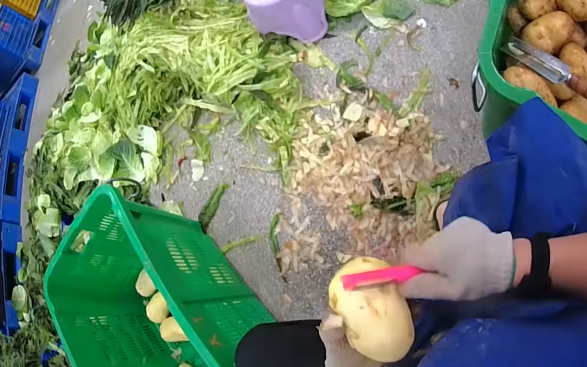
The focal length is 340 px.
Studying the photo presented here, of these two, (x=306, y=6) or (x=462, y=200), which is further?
(x=306, y=6)

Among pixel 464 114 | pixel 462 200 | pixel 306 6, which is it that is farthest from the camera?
pixel 306 6

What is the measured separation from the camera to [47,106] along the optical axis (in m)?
1.72

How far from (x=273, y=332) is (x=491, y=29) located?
577 millimetres

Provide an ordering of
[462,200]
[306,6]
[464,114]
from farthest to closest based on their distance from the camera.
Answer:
[306,6] → [464,114] → [462,200]

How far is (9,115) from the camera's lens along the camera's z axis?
5.763ft

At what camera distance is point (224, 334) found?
2.019 ft

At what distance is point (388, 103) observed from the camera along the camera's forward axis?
840 millimetres

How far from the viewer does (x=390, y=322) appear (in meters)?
0.29

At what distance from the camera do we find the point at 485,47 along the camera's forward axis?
1.362 ft

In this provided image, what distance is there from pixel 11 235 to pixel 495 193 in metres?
2.27

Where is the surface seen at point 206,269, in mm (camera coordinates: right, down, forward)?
(-208, 213, 782)

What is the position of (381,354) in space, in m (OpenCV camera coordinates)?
(0.091, 0.177, 0.302)

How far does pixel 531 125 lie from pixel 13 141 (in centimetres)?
259.8

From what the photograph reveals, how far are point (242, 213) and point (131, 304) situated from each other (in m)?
0.53

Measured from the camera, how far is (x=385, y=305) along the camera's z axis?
0.30 m

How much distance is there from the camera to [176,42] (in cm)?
99.7

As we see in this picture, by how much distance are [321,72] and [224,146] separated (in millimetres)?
381

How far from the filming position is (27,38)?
194.3 cm

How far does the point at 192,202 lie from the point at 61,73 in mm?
1553

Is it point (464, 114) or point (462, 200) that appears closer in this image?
point (462, 200)

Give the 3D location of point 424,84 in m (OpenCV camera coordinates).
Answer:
(0.352, -0.250, 0.809)
